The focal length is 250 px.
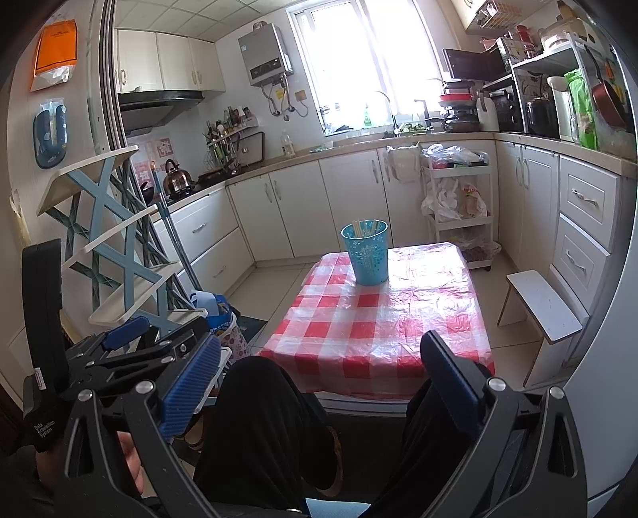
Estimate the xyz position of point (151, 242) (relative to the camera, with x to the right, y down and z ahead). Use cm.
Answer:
(-48.5, -7.1, 57.8)

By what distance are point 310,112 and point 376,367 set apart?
6.460 feet

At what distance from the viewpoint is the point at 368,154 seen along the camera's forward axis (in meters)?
1.328

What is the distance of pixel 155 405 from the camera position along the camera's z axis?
0.209 ft

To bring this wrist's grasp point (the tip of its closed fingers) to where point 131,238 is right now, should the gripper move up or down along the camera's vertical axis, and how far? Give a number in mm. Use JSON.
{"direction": "up", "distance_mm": 99}

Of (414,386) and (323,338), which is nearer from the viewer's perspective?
(414,386)

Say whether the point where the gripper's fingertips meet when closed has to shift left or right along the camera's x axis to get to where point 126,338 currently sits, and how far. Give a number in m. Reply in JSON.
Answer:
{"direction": "left", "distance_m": 0.189}

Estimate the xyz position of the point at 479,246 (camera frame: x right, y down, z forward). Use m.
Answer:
(0.922, -0.116, 1.211)

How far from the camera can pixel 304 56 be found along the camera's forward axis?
1.495 meters

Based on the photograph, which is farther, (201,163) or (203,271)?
(201,163)

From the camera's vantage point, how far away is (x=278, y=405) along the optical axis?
35.9 cm

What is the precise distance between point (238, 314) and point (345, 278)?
0.760 meters

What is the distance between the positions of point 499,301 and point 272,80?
7.367ft

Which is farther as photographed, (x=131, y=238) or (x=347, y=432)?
(x=347, y=432)

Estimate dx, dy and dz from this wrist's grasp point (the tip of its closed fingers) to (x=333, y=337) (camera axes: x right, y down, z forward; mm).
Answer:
(29, 126, 420)

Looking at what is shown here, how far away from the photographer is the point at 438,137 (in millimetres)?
1131

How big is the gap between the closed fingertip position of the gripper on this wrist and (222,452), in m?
0.308

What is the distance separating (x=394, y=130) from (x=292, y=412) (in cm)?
184.4

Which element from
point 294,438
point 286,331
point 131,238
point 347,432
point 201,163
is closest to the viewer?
point 294,438

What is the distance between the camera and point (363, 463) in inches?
22.62

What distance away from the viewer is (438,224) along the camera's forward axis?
3.794 ft

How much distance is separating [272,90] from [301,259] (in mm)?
1490

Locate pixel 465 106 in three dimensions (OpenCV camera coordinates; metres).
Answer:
(0.943, -1.046, 1.136)

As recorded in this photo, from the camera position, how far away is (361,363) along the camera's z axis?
1.516ft

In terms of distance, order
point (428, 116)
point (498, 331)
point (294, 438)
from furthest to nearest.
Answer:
point (428, 116) → point (498, 331) → point (294, 438)

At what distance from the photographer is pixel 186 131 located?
1.799m

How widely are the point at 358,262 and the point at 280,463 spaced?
52.8cm
